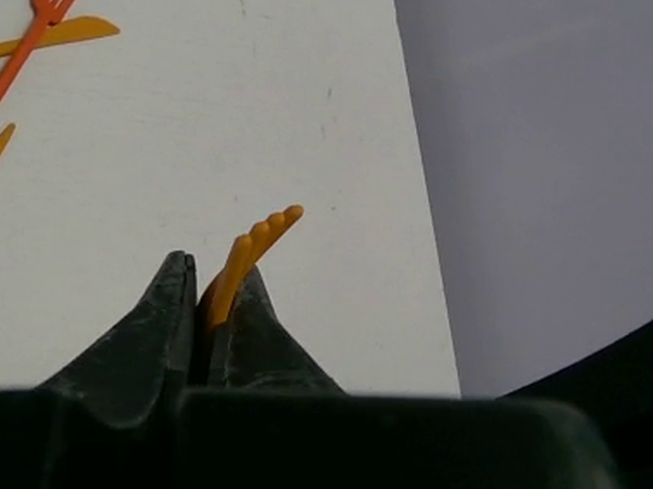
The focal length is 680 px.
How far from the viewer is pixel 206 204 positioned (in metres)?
0.470

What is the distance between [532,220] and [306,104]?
310 millimetres

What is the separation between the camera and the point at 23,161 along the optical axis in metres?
0.352

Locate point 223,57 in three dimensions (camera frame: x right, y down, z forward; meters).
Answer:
(-0.078, -0.141, 0.502)

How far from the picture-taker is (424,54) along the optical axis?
0.809 m

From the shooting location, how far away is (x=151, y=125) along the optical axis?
0.434 m

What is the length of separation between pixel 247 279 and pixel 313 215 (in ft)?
1.475

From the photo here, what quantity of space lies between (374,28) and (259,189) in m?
0.281

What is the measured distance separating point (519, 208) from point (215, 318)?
70.2cm

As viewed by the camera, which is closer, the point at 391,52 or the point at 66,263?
the point at 66,263

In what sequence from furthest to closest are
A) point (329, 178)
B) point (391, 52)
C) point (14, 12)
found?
1. point (391, 52)
2. point (329, 178)
3. point (14, 12)

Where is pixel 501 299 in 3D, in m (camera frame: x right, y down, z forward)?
(0.192, 0.060, 0.788)

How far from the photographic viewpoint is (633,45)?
0.695 meters

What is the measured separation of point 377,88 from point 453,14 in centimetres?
16.7

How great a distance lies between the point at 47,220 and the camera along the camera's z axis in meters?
0.362

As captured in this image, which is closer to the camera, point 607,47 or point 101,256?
point 101,256

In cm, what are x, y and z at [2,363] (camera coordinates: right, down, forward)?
(-16.5, 6.1, 33.2)

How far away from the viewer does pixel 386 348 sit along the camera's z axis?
65.1cm

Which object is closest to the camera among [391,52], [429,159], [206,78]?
[206,78]

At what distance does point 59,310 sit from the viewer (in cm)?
36.3

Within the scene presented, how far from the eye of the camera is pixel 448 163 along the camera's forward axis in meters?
0.805

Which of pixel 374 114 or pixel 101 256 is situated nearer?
pixel 101 256

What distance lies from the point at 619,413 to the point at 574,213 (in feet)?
2.047
